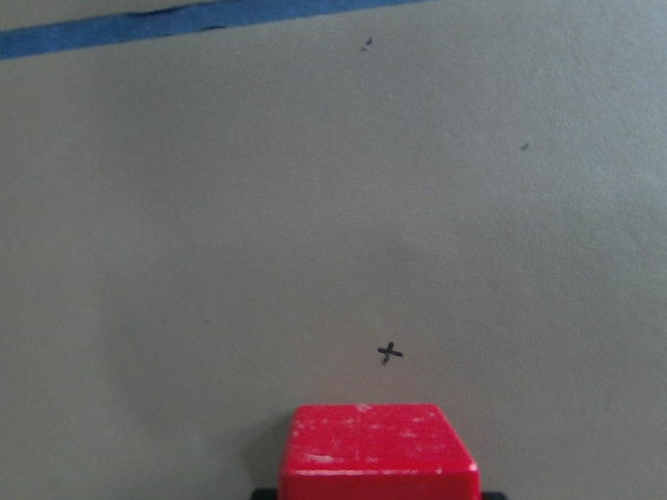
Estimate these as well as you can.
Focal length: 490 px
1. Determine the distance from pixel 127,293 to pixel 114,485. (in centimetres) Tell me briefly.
Best guess: 7 centimetres.
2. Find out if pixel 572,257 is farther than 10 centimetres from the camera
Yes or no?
yes
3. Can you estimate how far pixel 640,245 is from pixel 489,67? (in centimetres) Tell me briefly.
8 centimetres or so.
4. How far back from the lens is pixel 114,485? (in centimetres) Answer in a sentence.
That's 17 centimetres.
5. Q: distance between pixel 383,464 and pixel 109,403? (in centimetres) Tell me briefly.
About 10 centimetres.
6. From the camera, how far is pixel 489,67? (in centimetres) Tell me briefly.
Estimated at 17 centimetres.
